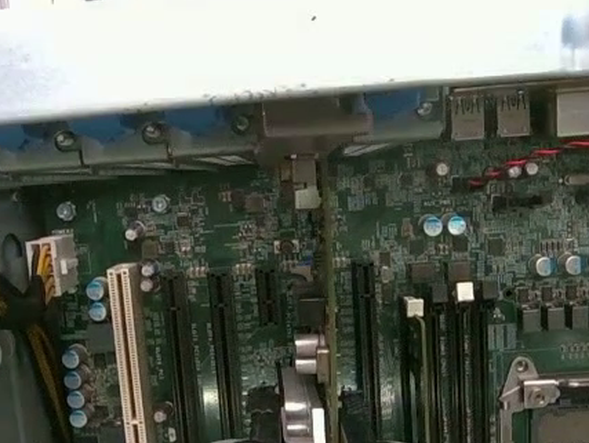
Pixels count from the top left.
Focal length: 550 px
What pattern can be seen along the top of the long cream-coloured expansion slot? The slot has rows of small, evenly spaced contact openings running along its length.
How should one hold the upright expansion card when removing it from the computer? By its edges, avoiding the contacts.
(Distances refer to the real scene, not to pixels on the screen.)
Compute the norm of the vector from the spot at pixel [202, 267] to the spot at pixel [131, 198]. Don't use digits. Four centimetres
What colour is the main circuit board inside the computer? The main circuit board is dark green.
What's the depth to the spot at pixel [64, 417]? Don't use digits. Twenty-three centimetres
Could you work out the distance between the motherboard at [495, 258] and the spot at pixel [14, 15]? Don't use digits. Twenty-one centimetres
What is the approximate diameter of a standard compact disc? About 12 centimetres.
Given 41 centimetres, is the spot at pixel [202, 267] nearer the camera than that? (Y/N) Y
